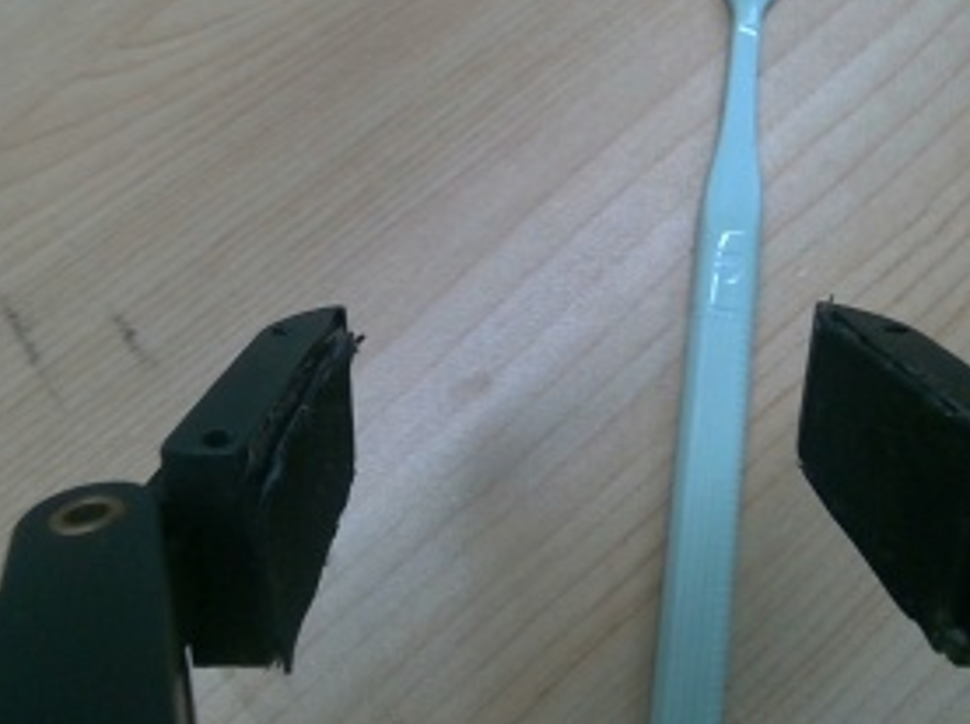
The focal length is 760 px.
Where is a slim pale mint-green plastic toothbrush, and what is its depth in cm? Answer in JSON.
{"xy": [691, 673], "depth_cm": 13.9}
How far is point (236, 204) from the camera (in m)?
0.176
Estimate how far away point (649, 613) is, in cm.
14.6
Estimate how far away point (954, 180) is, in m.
0.158
